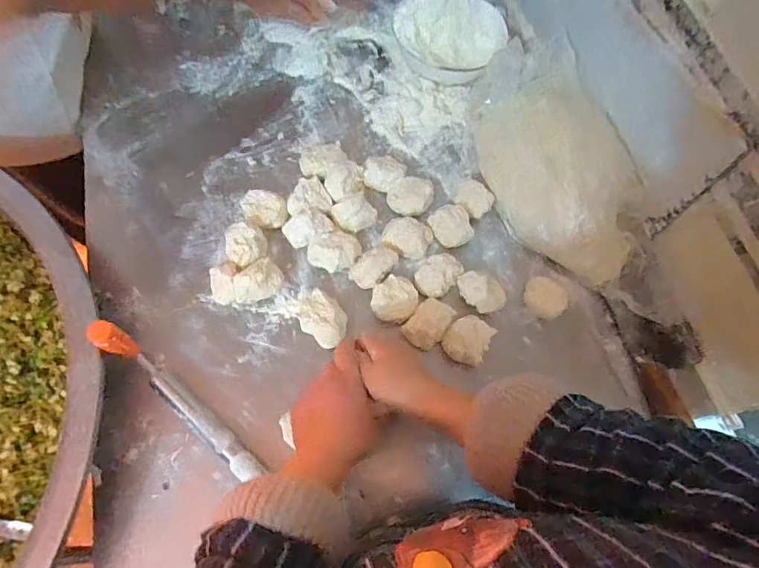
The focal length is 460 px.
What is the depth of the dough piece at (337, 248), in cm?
58.2
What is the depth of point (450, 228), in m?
0.587
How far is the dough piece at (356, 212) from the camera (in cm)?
60.2
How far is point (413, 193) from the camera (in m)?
0.606
